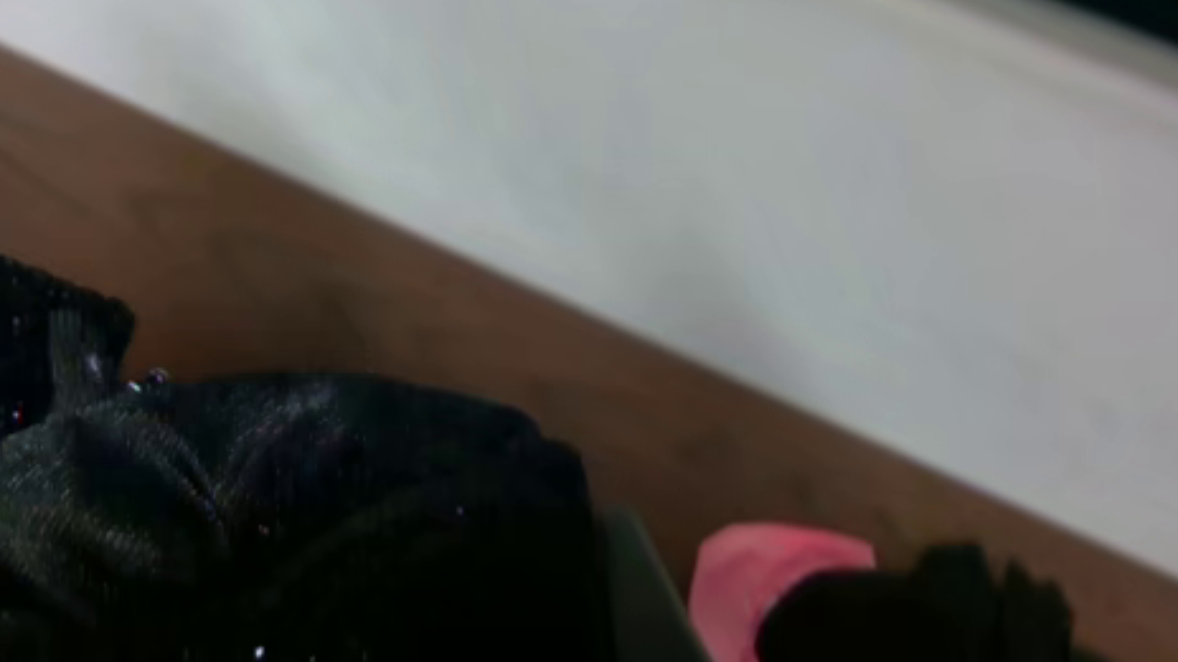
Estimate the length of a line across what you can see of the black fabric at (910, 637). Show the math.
Actual span ≈ 20.3 cm
Opposite edges: (760, 637), (1070, 637)
Apparent span = 1070 − 760 = 310 px
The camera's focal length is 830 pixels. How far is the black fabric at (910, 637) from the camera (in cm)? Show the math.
Distance from the camera = focal length × actual span / apparent span = 830 × 20.3 / 310 = 54.4 cm
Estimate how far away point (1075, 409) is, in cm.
63.9
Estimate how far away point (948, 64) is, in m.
0.513
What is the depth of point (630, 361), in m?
0.739
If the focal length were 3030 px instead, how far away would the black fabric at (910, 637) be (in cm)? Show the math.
Distance from the camera = focal length × actual span / apparent span = 3030 × 20.3 / 310 = 198.4 cm
